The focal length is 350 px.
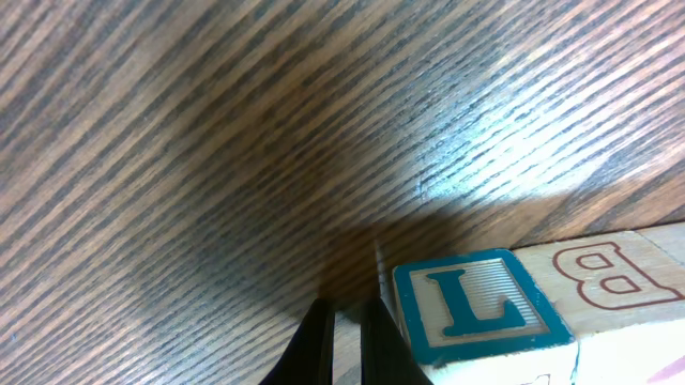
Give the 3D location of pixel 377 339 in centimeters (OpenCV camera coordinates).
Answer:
(0.7, 2.9, 6.9)

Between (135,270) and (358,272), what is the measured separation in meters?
0.057

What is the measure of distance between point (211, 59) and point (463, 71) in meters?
0.049

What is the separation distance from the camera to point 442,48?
6.7 centimetres

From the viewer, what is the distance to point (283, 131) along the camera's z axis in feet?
0.240

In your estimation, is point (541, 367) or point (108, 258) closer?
point (541, 367)

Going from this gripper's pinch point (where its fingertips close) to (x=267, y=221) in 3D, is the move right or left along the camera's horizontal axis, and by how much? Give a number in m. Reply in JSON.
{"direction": "left", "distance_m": 0.017}

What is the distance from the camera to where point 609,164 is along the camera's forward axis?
78 mm

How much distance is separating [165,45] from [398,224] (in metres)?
0.062

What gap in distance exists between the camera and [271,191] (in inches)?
3.12

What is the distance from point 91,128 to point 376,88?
0.060 metres

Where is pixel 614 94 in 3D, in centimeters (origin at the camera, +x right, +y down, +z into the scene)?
(5.6, -2.1, 7.1)

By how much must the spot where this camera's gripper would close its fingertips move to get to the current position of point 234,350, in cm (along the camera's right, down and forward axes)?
(-3.1, 1.3, 0.7)

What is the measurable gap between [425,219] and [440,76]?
33 mm

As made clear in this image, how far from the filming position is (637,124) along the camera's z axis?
0.074 meters

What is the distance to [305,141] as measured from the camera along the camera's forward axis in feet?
0.244

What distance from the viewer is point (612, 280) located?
2.92 inches

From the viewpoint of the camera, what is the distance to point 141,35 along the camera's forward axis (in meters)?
0.064

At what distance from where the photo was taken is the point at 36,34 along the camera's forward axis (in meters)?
0.064

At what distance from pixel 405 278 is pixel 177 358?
0.073 m

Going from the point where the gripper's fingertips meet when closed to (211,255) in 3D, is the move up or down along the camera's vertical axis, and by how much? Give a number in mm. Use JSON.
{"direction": "up", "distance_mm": 18}

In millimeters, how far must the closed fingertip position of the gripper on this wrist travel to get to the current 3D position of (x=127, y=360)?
67

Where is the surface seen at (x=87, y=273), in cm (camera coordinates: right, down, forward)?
(-6.6, 2.0, 8.8)

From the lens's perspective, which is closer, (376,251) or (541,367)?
(541,367)
